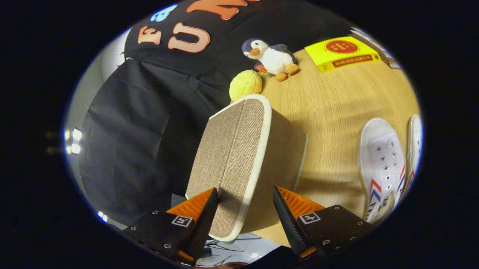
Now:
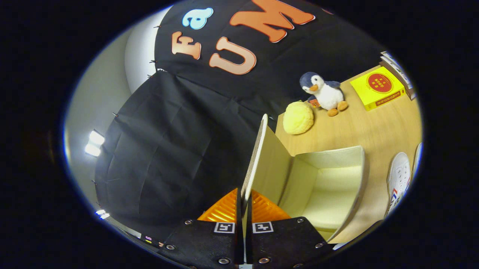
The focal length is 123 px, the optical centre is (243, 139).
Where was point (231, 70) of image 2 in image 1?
[187, 49]
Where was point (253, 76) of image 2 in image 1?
[209, 53]
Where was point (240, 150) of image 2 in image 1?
[200, 127]
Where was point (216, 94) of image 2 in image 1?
[176, 73]
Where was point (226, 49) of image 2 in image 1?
[182, 32]
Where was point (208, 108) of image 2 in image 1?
[167, 87]
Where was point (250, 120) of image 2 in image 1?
[209, 95]
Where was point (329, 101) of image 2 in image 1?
[275, 65]
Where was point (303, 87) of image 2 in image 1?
[244, 53]
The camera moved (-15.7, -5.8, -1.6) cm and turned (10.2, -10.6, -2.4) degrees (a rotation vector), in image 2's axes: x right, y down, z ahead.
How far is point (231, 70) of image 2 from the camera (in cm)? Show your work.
In image 1: (187, 49)
Lens distortion: too large to triangulate
Depth ~ 77.2 cm
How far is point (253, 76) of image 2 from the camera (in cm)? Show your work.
In image 1: (209, 53)
Lens distortion: too large to triangulate
Depth ~ 78.0 cm
